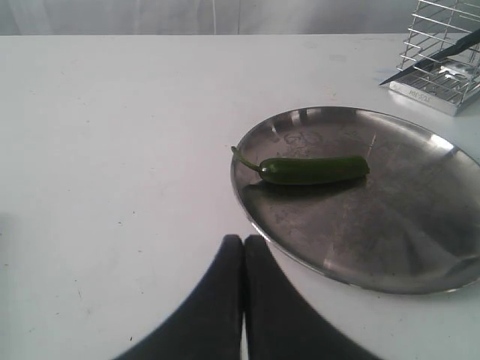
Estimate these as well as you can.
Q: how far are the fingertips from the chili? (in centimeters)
I'd put it at 24.8 cm.
